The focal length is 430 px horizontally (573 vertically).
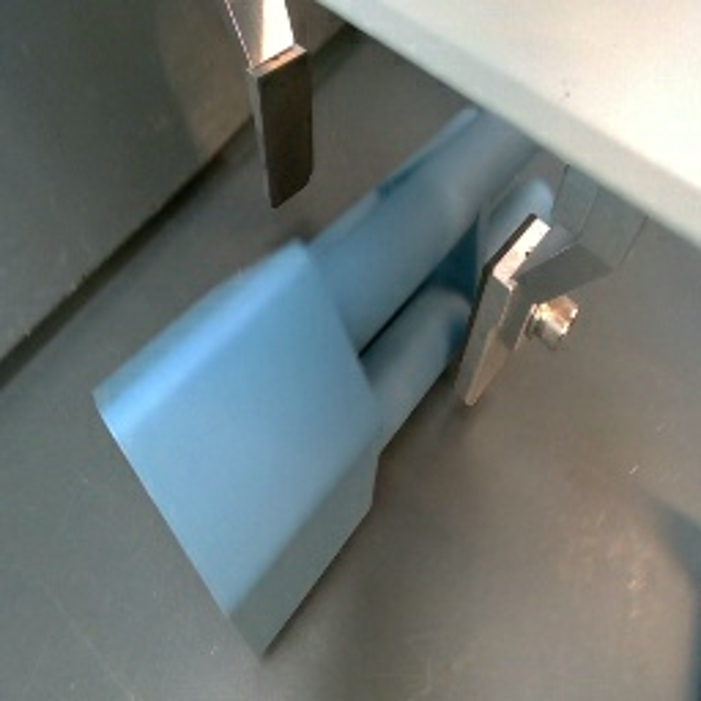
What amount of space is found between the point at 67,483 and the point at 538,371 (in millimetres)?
155

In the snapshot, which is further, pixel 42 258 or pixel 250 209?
pixel 250 209

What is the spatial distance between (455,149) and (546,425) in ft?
0.237

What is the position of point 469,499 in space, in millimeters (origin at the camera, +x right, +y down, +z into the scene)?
(38, 33, 128)

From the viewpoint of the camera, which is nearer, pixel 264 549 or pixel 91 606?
pixel 264 549

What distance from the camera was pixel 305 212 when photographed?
182mm

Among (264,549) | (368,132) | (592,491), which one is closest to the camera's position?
(264,549)

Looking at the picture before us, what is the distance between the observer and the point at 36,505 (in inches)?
5.04

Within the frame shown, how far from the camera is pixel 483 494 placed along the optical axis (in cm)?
12.9

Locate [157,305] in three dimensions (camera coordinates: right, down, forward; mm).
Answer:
(-69, -14, 161)

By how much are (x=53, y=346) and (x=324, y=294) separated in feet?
0.403

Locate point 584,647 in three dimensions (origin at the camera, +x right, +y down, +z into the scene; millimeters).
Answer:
(63, 58, 111)

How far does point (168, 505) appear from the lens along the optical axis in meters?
0.068

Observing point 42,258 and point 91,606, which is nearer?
point 91,606

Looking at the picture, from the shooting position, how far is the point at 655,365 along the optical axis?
14.8cm

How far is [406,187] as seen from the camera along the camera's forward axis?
4.35 inches

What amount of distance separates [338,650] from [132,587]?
58 millimetres

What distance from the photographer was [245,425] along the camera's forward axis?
7.5cm

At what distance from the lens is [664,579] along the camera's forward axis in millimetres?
118

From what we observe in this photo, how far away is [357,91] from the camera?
0.220 metres

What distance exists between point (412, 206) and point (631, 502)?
95mm

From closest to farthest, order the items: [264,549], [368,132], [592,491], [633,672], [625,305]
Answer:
[264,549] < [633,672] < [592,491] < [625,305] < [368,132]
